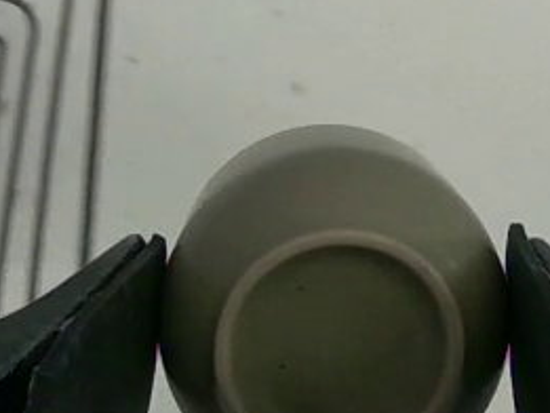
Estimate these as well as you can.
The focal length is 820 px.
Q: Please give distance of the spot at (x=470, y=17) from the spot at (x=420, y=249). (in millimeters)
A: 474 millimeters.
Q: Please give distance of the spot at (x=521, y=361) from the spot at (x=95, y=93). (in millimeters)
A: 339 millimeters.
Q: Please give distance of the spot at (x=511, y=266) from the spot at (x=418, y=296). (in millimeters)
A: 15 millimeters.
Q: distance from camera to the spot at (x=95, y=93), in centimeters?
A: 42 centimeters.
